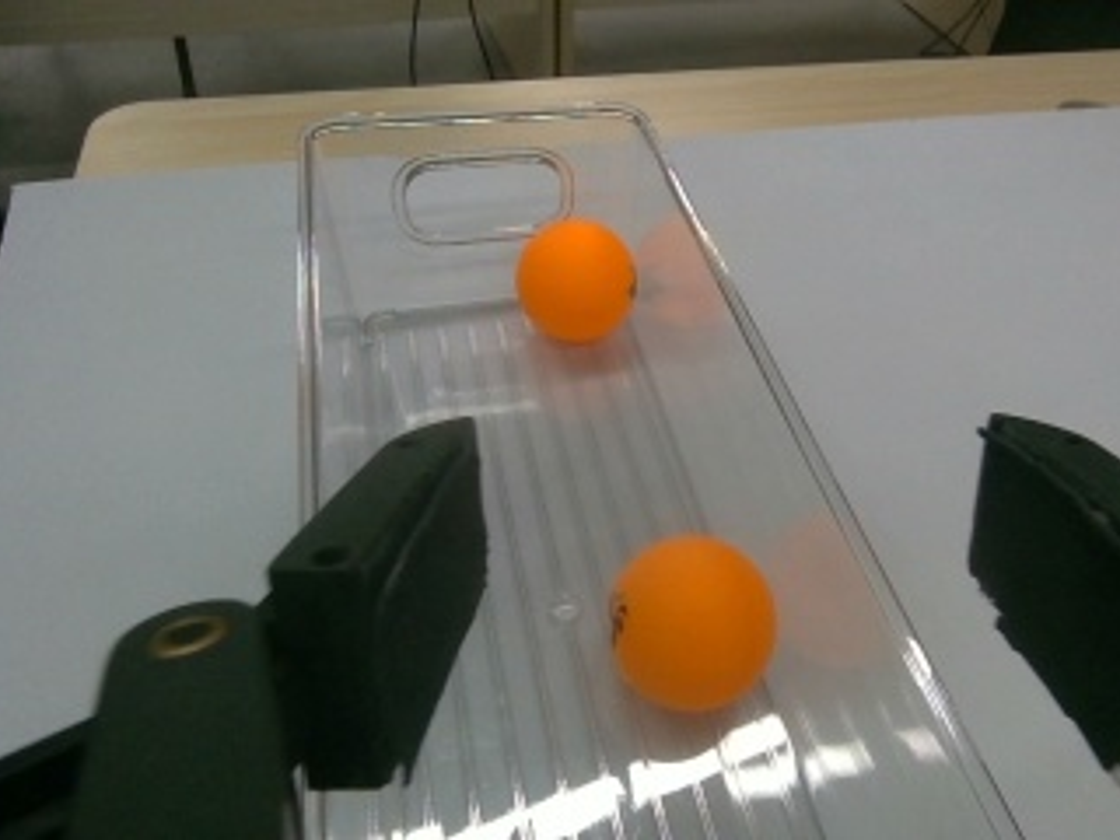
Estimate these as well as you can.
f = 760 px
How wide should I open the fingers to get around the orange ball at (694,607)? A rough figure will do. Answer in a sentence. I'd estimate 4cm.
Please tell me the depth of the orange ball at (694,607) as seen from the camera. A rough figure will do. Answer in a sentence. That's 17cm.
